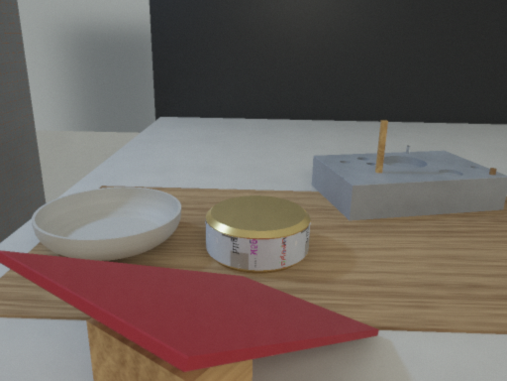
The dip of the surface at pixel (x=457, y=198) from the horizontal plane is 90°.
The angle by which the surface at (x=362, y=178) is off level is 0°.
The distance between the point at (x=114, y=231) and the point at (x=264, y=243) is 6 inches.
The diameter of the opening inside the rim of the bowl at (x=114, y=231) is 4 inches.
